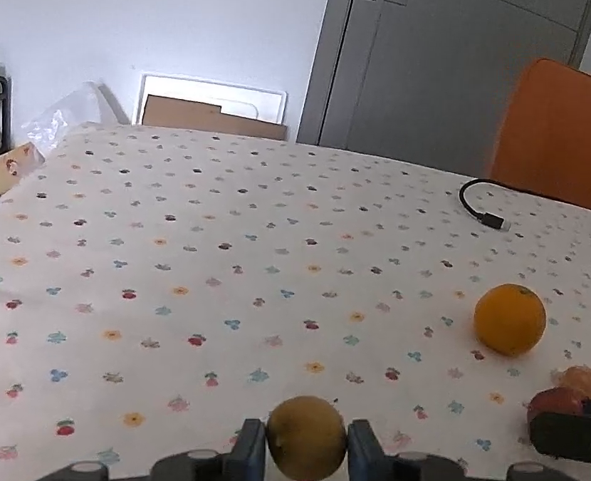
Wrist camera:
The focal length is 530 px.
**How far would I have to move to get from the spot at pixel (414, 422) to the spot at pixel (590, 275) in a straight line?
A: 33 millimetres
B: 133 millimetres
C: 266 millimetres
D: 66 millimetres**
C

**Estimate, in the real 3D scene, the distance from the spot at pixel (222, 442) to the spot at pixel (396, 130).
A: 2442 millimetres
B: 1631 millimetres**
B

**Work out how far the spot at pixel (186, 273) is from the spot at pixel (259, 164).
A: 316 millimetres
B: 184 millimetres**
B

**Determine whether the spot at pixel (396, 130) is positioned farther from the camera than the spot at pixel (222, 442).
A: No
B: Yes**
B

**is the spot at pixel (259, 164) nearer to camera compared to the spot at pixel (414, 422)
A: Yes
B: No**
B

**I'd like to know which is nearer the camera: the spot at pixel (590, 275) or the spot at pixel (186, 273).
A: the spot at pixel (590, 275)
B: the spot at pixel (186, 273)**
B

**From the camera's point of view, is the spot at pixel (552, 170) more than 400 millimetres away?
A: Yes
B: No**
A

